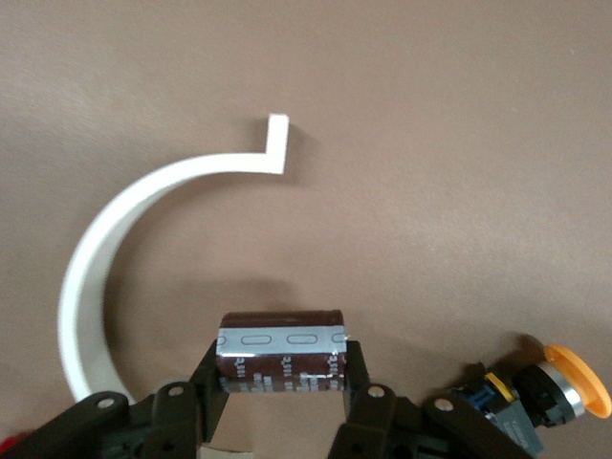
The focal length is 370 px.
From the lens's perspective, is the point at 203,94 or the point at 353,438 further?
the point at 203,94

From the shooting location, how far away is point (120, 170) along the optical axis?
0.175 m

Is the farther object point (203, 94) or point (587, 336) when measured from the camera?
point (587, 336)

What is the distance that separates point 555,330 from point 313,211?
0.147 m

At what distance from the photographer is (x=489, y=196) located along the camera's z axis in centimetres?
18.9

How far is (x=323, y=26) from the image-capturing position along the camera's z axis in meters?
0.177

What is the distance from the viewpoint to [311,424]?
196mm

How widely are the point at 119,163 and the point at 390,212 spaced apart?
5.26 inches

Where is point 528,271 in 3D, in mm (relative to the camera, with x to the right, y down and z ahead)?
(116, 20, 195)

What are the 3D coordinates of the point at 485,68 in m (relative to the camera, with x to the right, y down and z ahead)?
(0.087, -0.082, 0.182)

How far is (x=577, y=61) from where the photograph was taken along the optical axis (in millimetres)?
183

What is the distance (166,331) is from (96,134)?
10.0cm

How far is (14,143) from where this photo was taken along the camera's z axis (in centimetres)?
17.0

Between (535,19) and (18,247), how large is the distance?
0.893 feet

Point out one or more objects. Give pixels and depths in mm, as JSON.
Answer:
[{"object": "white curved strip", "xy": [115, 248], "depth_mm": 171}, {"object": "capacitor", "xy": [281, 348], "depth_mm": 133}]

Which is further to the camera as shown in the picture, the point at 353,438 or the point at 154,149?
the point at 154,149

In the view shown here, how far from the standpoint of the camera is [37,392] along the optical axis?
0.181m

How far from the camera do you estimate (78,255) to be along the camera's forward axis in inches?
5.98
